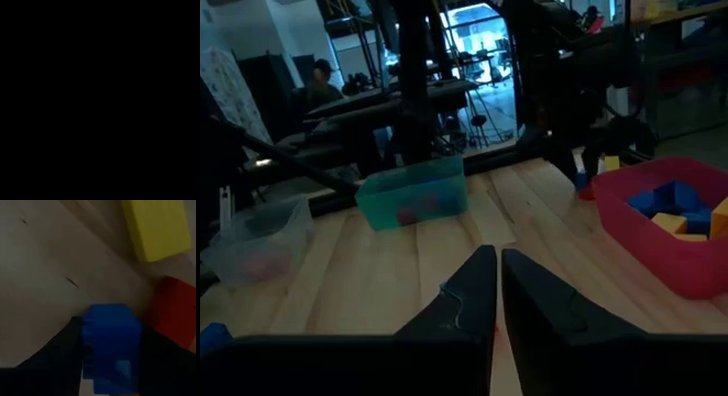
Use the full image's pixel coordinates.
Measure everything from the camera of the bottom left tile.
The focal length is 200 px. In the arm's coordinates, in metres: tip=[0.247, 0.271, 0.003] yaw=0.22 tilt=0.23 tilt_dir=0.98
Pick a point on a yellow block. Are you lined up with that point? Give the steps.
Yellow block: pixel (153, 215)
Where the gripper would land: (104, 325)
Error right in the image ≈ 0.019 m
Error up in the image ≈ 0.056 m
Image right, in the arm's axes = (cos(yaw), sin(yaw)) = (cos(0.22), sin(0.22)) = (0.976, 0.218)
Image up, in the arm's axes = (-sin(yaw), cos(yaw)) = (-0.218, 0.976)
Move = error right * image right + error up * image up = 0.019 * (0.976, 0.218) + 0.056 * (-0.218, 0.976) = (0.006, 0.059) m
Goal = tip + move = (0.247, 0.271) + (0.006, 0.059) = (0.253, 0.330) m
Distance to move = sqrt(0.006^2 + 0.059^2) = 0.059 m
Lined up (within 0.02 m)? 0.059 >= 0.02, so no
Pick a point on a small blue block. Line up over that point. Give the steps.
Small blue block: pixel (111, 332)
Where the gripper would land: (104, 325)
Error right in the image ≈ -0.005 m (as if seen from straight overhead; perspective puts the point's pixel right of the landing spot)
Error up in the image ≈ 0.008 m (as if seen from straight overhead; perspective puts the point's pixel below the landing spot)
Image right, in the arm's axes = (cos(yaw), sin(yaw)) = (cos(0.22), sin(0.22)) = (0.976, 0.218)
Image up, in the arm's axes = (-sin(yaw), cos(yaw)) = (-0.218, 0.976)
Move = error right * image right + error up * image up = -0.005 * (0.976, 0.218) + 0.008 * (-0.218, 0.976) = (-0.007, 0.007) m
Goal = tip + move = (0.247, 0.271) + (-0.007, 0.007) = (0.240, 0.278) m
Distance to move = sqrt((-0.007)^2 + 0.007^2) = 0.010 m
Lined up before moving (within 0.02 m)? 0.010 < 0.02, so yes
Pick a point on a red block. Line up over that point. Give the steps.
Red block: pixel (182, 308)
Where the gripper would land: (104, 325)
Error right in the image ≈ 0.037 m
Error up in the image ≈ 0.011 m
Image right, in the arm's axes = (cos(yaw), sin(yaw)) = (cos(0.22), sin(0.22)) = (0.976, 0.218)
Image up, in the arm's axes = (-sin(yaw), cos(yaw)) = (-0.218, 0.976)
Move = error right * image right + error up * image up = 0.037 * (0.976, 0.218) + 0.011 * (-0.218, 0.976) = (0.034, 0.019) m
Goal = tip + move = (0.247, 0.271) + (0.034, 0.019) = (0.281, 0.290) m
Distance to move = sqrt(0.034^2 + 0.019^2) = 0.039 m
Lined up before moving (within 0.02 m)? 0.039 >= 0.02, so no
